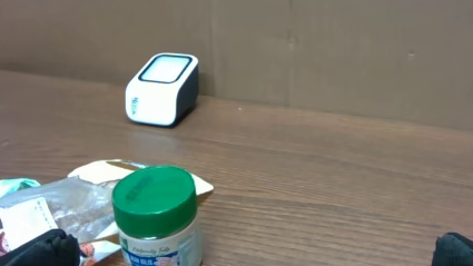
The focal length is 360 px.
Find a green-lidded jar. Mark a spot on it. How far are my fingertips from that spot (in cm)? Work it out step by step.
Where the fingertips would meet: pixel (262, 250), depth ≈ 9.5 cm
Green-lidded jar: pixel (156, 193), depth ≈ 28.7 cm
Forward = object depth - fingertip depth = 28.7 - 9.5 = 19.2 cm
Right of the fingertips ≈ -8.5 cm
Down from the fingertips ≈ 2.5 cm
Straight-line distance = √(forward² + right² + down²) = √(19.2² + (-8.5)² + 2.5²) = 21.1 cm
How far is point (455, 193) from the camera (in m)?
0.43
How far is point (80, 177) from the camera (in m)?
0.39
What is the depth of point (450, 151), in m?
0.51
